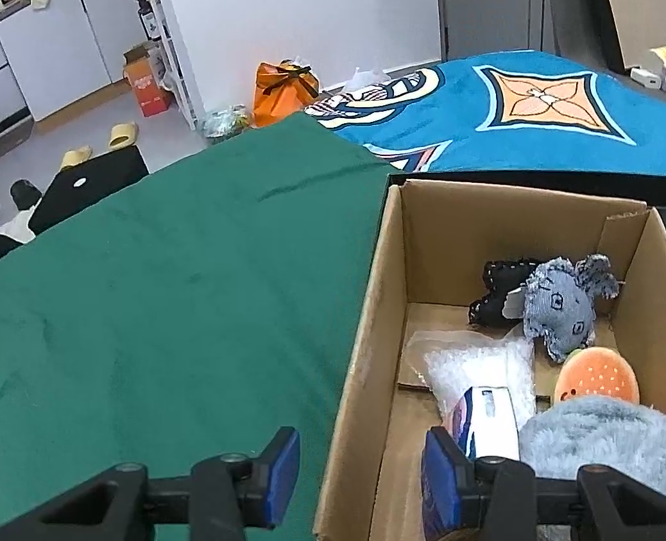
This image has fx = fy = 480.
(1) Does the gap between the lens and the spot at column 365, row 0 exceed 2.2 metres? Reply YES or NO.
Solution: NO.
